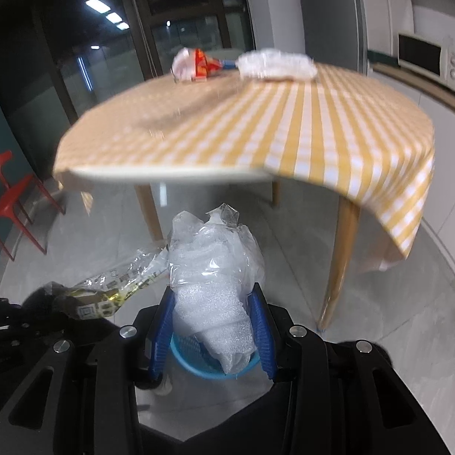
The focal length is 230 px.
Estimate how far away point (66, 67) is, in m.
1.305
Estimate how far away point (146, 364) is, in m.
0.068
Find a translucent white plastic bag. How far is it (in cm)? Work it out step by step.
Pixel: (214, 258)
Endpoints: (174, 292), (252, 287)
Apparent span = √((252 - 174)² + (292 - 287)²) = 78 px
Physical span ≈ 4.2 cm
Depth = focal length × physical span / apparent span = 230 × 4.2 / 78 = 12.4 cm
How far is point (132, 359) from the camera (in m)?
0.070
